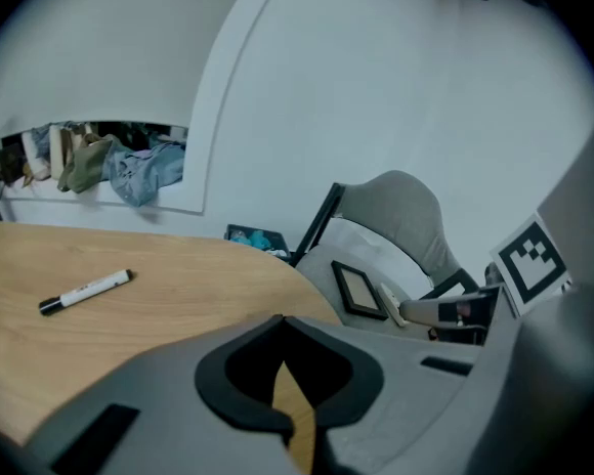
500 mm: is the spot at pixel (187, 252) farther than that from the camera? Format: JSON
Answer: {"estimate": false}
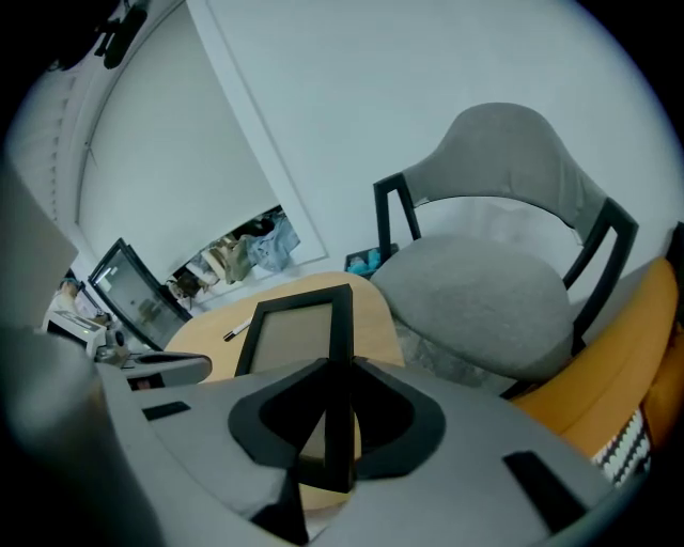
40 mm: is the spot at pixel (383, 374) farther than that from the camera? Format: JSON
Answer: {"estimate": true}
